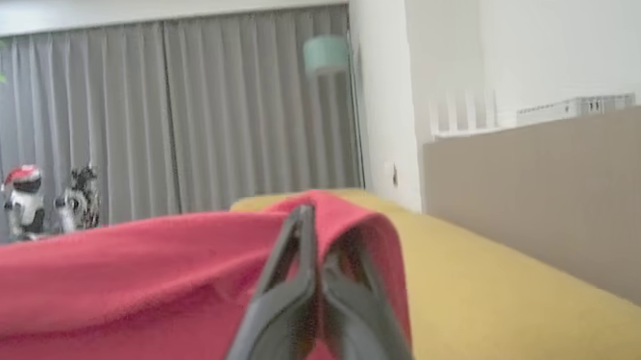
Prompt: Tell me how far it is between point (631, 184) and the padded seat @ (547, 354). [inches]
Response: It comes to 10.9 in.

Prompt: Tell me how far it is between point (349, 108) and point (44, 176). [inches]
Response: It comes to 93.7 in.

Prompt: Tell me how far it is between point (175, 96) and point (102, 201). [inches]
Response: It comes to 38.2 in.

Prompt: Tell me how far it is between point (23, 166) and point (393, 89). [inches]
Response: It comes to 109.9 in.

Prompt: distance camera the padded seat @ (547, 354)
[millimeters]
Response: Depth: 445 mm.

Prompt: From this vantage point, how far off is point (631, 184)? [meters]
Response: Point (631, 184) sits about 0.588 m away.

